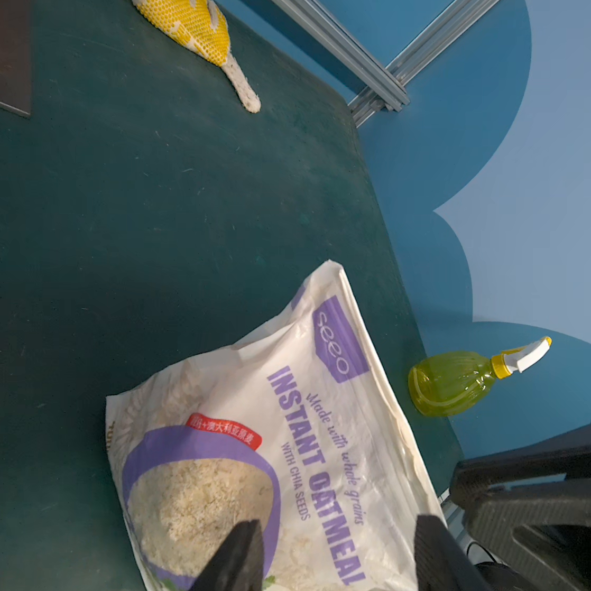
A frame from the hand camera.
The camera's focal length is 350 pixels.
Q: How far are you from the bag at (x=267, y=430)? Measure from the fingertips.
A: The bag at (x=267, y=430) lies roughly 0.078 metres from the fingertips.
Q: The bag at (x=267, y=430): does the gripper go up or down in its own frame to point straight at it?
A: In the end effector's frame, pointing straight at the bag at (x=267, y=430) requires the gripper to move down.
